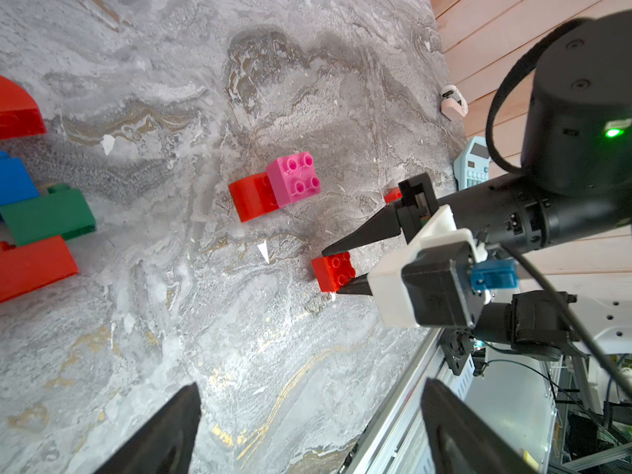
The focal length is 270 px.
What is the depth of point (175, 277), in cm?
19.3
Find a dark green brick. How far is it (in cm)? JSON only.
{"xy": [54, 214], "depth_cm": 13.4}
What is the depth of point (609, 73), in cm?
12.0
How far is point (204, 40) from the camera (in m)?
0.225
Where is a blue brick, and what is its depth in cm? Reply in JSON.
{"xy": [6, 178], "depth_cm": 12.5}
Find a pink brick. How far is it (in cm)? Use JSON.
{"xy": [296, 183], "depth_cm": 19.2}
